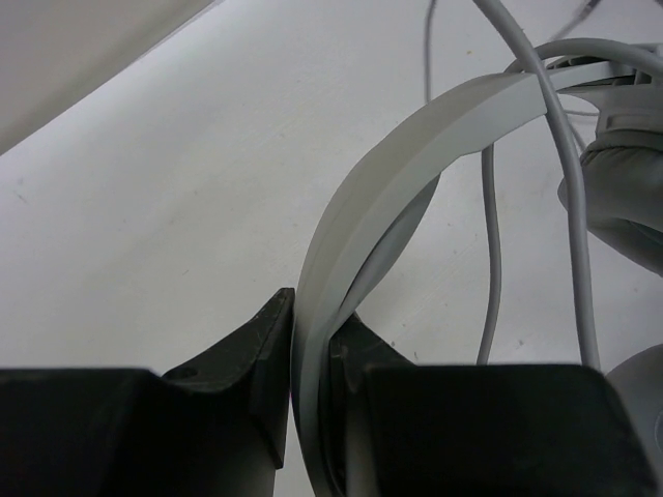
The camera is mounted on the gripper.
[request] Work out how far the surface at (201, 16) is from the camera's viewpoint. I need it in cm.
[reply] Maybe 54.2cm.
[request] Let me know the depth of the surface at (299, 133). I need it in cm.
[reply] Maybe 50.6cm.
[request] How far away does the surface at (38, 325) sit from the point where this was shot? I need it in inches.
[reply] About 18.1in.
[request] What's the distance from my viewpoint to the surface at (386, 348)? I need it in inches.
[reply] Its depth is about 3.5in.
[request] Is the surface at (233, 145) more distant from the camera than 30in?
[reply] no
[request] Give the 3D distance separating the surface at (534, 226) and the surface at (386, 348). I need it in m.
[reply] I'd say 0.459m.
